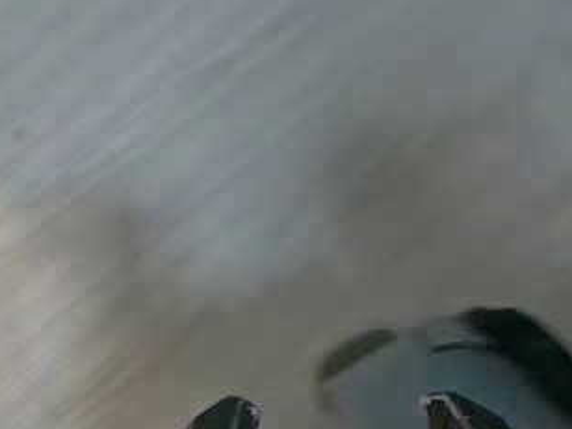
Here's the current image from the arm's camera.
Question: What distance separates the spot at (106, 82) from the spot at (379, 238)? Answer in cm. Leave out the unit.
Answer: 24

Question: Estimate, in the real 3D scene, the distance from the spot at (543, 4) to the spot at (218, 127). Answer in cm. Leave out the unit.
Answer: 26

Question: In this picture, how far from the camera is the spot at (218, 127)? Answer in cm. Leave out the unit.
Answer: 56

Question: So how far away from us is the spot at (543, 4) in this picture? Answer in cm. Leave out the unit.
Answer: 58

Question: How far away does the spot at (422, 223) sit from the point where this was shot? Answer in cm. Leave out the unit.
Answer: 52

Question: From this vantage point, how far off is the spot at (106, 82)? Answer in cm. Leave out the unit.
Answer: 58

